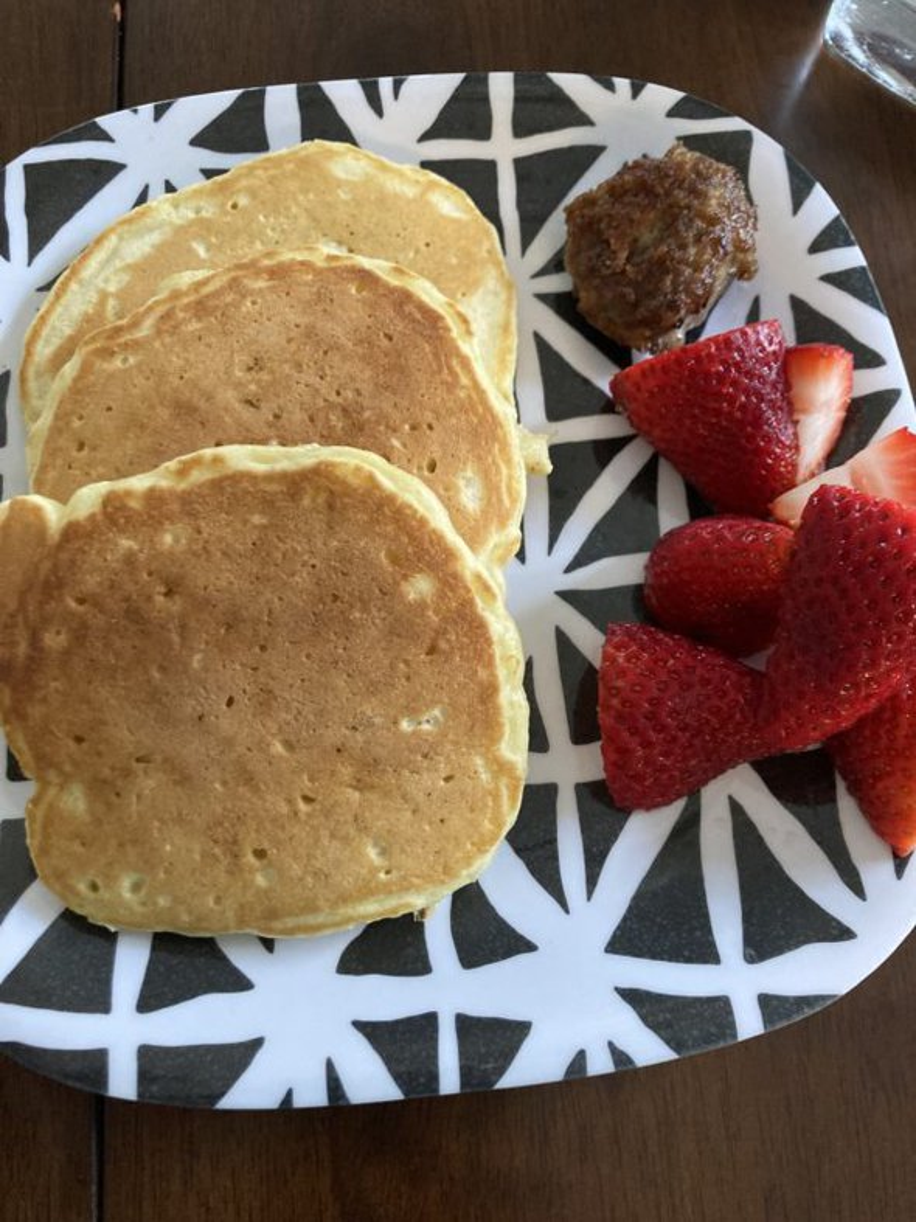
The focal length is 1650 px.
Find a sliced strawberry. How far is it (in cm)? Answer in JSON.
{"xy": [719, 415], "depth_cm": 37.5}
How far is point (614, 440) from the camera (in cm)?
39.2
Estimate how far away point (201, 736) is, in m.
0.348
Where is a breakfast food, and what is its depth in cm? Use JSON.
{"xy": [294, 387], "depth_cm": 35.6}
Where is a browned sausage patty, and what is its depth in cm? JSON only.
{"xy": [659, 246], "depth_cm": 38.2}
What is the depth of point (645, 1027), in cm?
35.5
